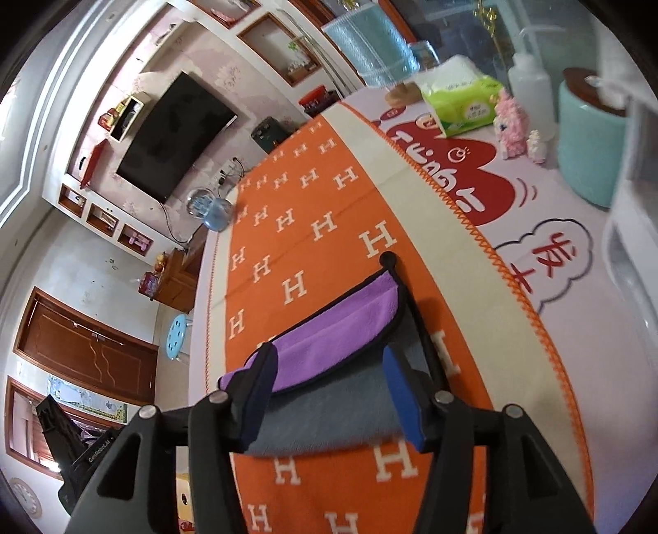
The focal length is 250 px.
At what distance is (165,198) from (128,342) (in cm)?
205.8

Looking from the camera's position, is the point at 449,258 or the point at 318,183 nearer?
the point at 449,258

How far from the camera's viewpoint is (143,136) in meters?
1.355

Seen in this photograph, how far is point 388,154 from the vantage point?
0.394m

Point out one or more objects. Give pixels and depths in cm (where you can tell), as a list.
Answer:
- pink toy (512, 125): 19.9 cm
- towel (341, 329): 26.7 cm
- green tissue pack (461, 105): 27.1 cm
- white bottle (529, 86)
- teal canister (588, 152)

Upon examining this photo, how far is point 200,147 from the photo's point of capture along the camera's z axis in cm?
163.4

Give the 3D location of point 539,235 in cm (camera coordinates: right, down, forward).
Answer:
(22.2, -4.9, 19.6)

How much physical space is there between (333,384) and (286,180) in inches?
19.64

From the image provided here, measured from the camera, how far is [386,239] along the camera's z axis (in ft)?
1.049

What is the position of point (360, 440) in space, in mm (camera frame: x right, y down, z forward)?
(30, 155, 211)

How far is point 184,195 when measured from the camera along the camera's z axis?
6.430 feet

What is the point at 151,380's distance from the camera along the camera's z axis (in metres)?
2.548

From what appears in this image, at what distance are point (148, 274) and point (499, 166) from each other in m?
2.761

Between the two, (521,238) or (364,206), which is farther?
(364,206)

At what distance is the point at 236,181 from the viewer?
6.504 feet

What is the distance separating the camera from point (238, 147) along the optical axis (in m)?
1.777

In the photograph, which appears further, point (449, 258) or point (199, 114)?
point (199, 114)

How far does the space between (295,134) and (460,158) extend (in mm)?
594
